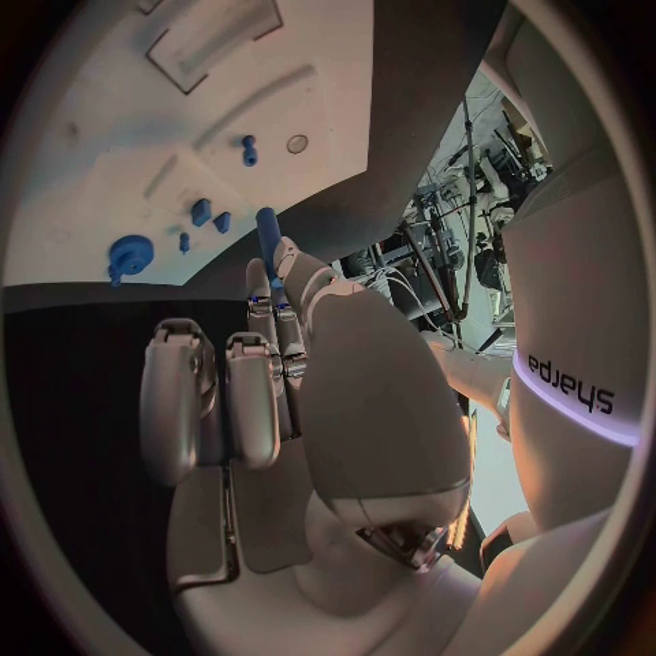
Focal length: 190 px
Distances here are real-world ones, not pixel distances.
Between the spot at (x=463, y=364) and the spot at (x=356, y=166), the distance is 43cm.
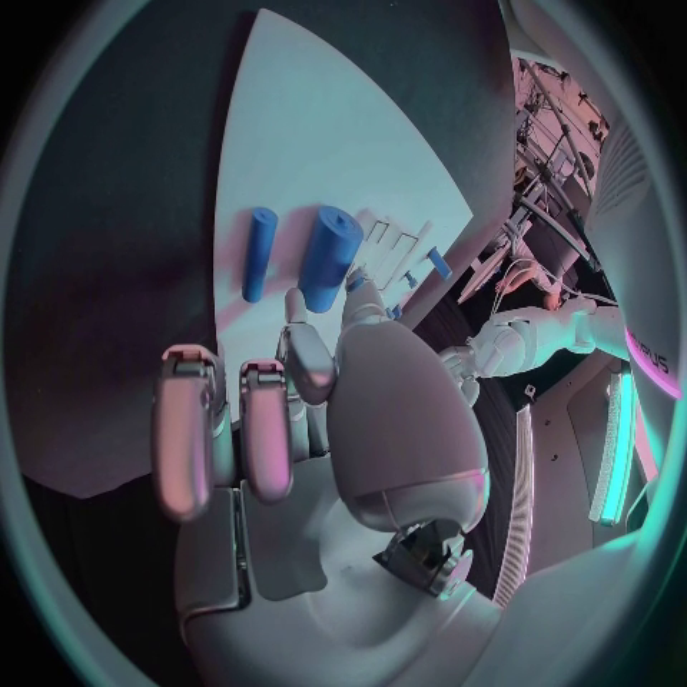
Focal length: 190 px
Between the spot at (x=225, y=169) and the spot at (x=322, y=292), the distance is 9cm.
